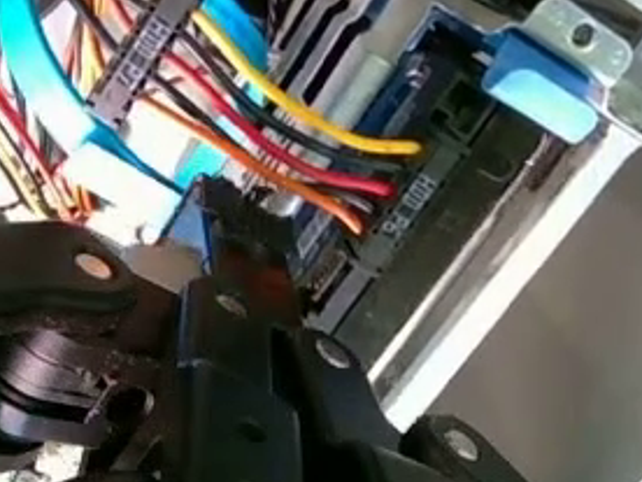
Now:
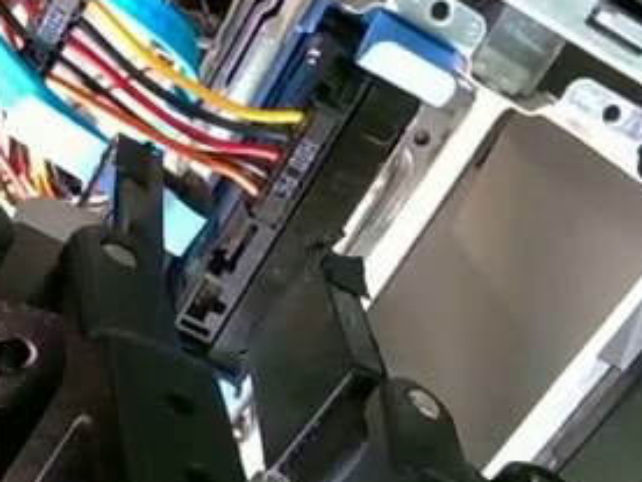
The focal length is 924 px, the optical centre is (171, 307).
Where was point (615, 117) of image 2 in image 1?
out of view
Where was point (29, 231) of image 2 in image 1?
[147, 286]
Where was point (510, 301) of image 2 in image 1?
[582, 340]
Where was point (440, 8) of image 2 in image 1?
[583, 32]
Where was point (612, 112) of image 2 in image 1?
out of view
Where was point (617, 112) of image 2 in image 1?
out of view
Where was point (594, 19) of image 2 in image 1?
out of view
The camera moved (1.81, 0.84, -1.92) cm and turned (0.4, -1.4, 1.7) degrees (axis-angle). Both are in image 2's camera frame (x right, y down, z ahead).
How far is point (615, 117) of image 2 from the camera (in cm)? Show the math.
In image 1: out of view, so can't triangulate
Depth ≈ 16.1 cm
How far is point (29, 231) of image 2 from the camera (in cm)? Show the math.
In image 1: (147, 286)
Lens distortion: small
With the camera's turn undone = (147, 286) rotated by (-0.4, 1.4, -1.7) degrees = (169, 293)
Shift in x = 169 - 29 = 140 px
Pixels from centre = 169 - 171 = -2 px
Depth = (focal length × move right - pixels from centre × move ahead) / shift = (924 × 1.81 - (-2) × (-1.92)) / 140 = (1672.44 - 3.84) / 140 = 1668.6 / 140 = 11.9 cm
